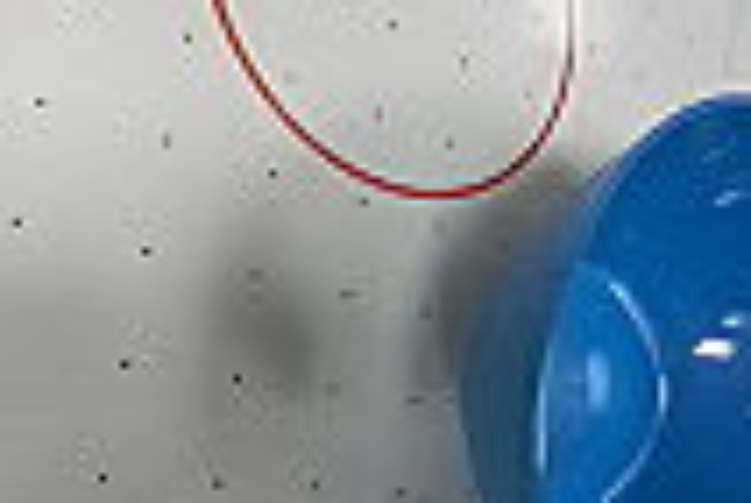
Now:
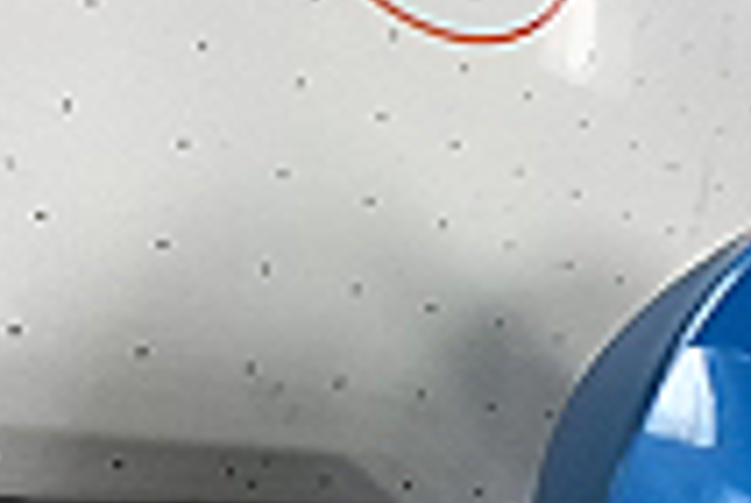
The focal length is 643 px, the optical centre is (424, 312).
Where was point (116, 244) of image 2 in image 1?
[44, 480]
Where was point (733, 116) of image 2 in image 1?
hidden
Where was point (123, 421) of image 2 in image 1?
out of view
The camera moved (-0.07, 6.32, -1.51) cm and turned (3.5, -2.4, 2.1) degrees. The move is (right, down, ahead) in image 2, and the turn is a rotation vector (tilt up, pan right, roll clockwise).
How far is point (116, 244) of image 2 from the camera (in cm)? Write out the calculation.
Match in image 1: (44, 480)
Lens distortion: small
Corrected for the turn = (44, 480) rotated by (-3.5, 2.4, -2.1) degrees = (80, 532)
Shift in y = 532 − 244 = 288 px
Pixels from centre = 532 − 312 = 220 px
Depth = (focal length × move down − pixels from centre × move ahead) / shift = (643 × 6.32 − 220 × (-1.51)) / 288 = (4063.76 − (-332.2)) / 288 = 4395.96 / 288 = 15.3 cm
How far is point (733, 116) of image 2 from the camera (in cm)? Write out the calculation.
Match in image 1: hidden, so can't triangulate
Depth ≈ 28.5 cm
